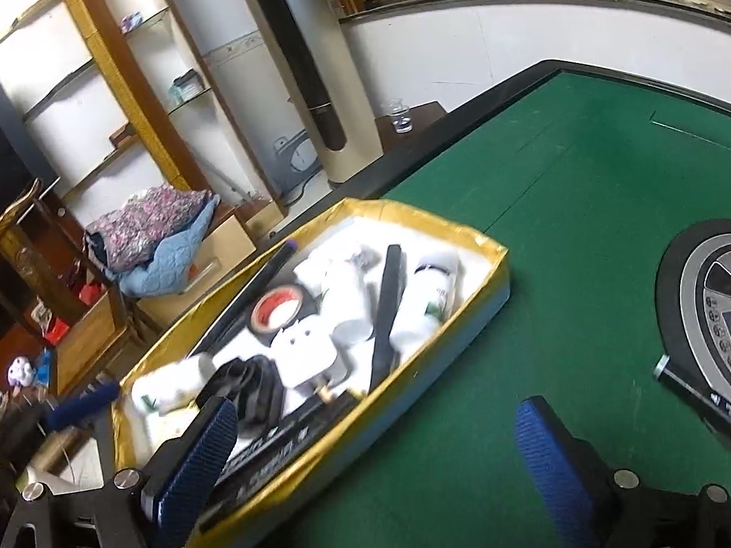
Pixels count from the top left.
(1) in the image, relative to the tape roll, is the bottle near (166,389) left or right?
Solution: left
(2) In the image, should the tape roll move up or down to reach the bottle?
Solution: down
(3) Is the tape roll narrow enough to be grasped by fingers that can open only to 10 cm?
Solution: yes
